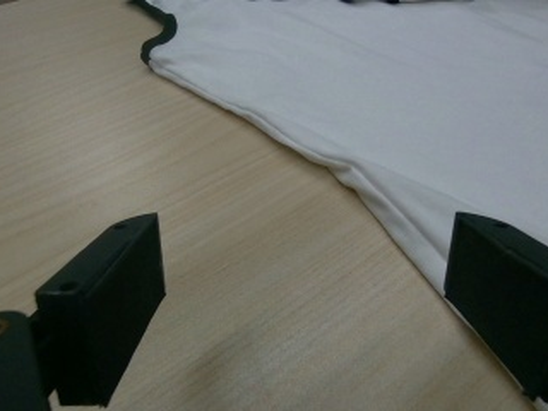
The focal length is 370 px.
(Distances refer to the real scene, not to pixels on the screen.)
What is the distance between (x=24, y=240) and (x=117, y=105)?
10.3cm

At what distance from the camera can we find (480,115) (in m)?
0.188

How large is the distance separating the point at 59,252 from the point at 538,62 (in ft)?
0.904

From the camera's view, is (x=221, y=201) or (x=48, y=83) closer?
(x=221, y=201)

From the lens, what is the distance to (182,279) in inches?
5.35

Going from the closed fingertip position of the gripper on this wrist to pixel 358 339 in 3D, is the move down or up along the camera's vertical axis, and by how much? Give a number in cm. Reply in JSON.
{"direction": "down", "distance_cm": 3.6}

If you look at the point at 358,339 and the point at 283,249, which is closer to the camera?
the point at 358,339

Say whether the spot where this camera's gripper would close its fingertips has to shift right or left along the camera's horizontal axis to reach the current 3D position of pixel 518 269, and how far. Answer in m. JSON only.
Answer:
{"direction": "right", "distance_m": 0.038}

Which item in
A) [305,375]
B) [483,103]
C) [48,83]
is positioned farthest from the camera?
[48,83]

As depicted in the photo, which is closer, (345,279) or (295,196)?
(345,279)

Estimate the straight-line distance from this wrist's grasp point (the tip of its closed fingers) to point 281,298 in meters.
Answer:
0.031

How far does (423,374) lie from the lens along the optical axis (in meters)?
0.108

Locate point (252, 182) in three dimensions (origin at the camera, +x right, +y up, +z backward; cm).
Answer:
(-1.0, 1.1, -16.9)

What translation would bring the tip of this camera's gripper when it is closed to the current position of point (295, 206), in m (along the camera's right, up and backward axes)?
(-0.002, 0.006, -0.045)

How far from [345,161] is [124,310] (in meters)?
0.123

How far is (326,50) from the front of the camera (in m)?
0.248

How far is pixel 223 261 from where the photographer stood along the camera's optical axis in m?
0.140

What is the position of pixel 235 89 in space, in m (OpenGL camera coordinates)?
(-0.023, 0.070, -0.224)

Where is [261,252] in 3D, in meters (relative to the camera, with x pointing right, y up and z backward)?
(-0.005, -0.018, -0.142)

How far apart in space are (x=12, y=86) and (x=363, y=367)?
28.1 centimetres

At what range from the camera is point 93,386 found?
66mm

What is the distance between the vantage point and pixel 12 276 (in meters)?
0.142

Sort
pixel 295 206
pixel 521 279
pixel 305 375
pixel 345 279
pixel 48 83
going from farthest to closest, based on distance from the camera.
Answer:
pixel 48 83, pixel 295 206, pixel 345 279, pixel 305 375, pixel 521 279

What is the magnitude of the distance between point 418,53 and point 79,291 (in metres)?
0.243

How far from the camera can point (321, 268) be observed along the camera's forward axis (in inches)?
5.32

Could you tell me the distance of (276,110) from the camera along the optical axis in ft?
0.677

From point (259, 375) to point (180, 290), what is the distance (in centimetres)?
4.2
